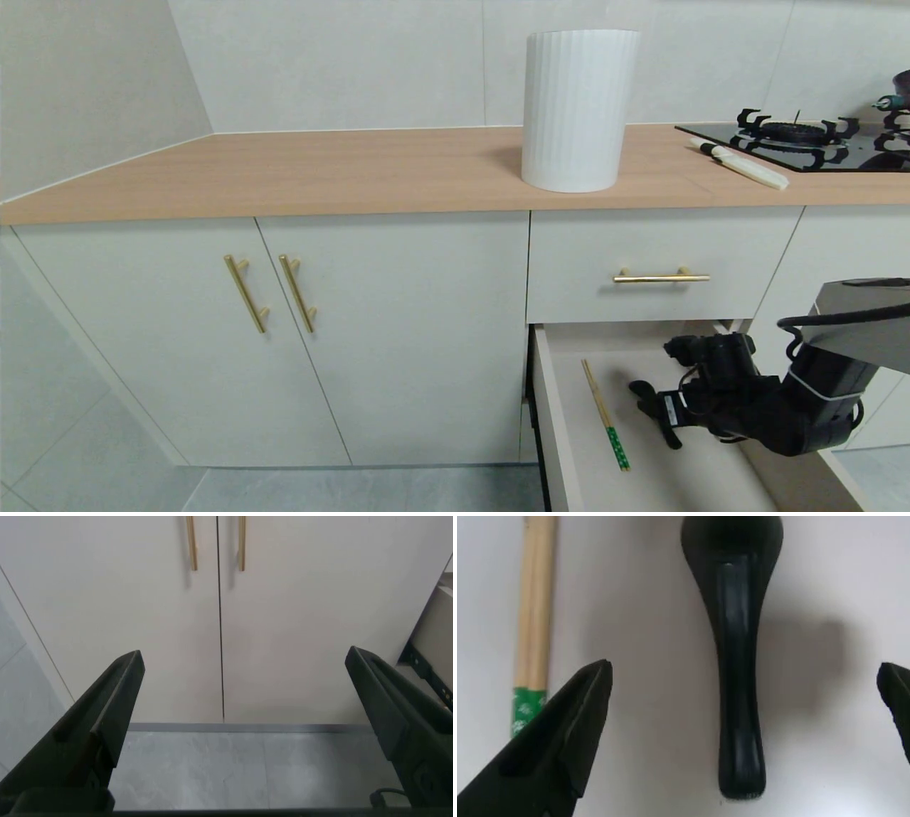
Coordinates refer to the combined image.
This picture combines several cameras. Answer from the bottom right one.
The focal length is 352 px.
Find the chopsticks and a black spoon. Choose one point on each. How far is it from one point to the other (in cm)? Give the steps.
Chopsticks: at (537, 606), depth ≈ 16.2 cm
Black spoon: at (736, 649), depth ≈ 15.5 cm
Gap in the image plane ≈ 9.4 cm
Depth gap = 16.2 - 15.5 = 0.7 cm
Distance = sqrt(gap in the image plane^2 + depth gap^2) = sqrt(9.4^2 + 0.7^2) = 9.4 cm
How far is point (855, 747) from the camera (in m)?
0.177
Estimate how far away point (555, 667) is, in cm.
17.0
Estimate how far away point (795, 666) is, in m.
0.174
